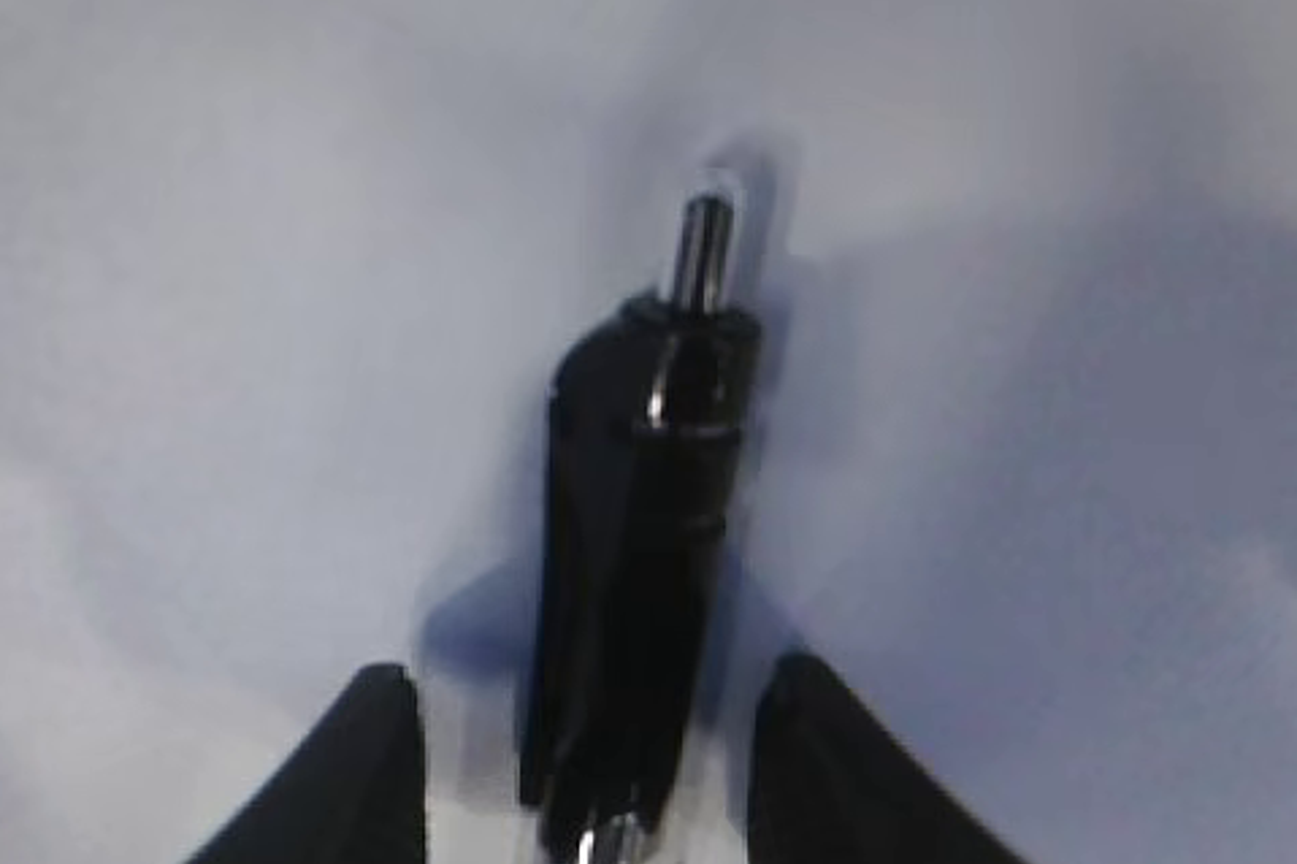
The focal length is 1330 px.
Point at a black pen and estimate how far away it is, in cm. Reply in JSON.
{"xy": [651, 391], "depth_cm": 10.4}
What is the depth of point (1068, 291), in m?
0.105
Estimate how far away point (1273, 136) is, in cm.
9.9
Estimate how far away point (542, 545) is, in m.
0.119
